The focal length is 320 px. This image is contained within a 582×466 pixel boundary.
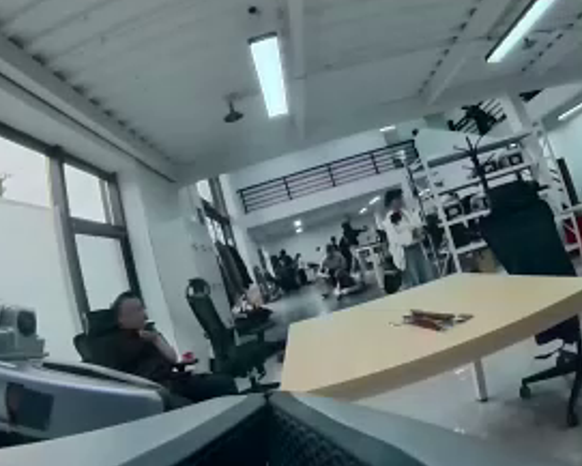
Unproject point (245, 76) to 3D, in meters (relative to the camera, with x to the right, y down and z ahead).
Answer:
(-0.415, -1.504, 2.911)

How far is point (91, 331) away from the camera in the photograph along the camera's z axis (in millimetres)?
1757

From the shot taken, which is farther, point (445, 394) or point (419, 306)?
point (445, 394)

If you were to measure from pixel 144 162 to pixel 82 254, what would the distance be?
140.7cm

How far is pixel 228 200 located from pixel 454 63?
3.817 meters

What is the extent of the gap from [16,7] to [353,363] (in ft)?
8.069

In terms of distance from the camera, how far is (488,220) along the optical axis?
1.636m

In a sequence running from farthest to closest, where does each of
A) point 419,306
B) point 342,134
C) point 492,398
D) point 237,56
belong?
point 342,134
point 237,56
point 492,398
point 419,306

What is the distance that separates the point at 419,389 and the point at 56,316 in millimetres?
2680

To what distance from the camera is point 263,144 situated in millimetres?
4426

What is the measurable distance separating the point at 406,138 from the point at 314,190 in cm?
181.5

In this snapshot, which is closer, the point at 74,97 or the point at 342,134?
the point at 74,97

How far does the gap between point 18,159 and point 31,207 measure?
38.7cm

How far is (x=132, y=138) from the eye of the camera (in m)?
3.154

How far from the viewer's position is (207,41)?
2280 millimetres

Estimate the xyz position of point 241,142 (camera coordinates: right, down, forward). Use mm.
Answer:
(-678, -1262, 4393)

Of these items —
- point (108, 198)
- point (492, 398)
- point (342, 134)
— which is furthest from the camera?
point (342, 134)

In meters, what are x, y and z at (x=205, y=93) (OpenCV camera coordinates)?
(-0.831, -1.382, 2.982)

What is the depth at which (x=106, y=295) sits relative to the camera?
2.713m

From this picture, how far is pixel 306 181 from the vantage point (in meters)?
5.273

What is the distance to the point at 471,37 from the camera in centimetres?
290.6

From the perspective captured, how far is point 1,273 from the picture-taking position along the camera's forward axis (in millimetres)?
1641

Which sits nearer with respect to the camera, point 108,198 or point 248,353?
point 248,353
